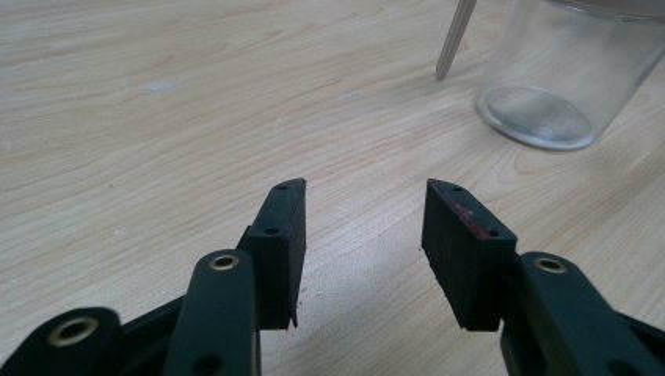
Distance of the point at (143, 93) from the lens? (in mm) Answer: 223
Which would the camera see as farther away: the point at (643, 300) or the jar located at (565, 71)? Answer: jar located at (565, 71)
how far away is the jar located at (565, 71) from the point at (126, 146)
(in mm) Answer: 235
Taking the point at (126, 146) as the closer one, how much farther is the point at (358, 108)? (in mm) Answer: 34
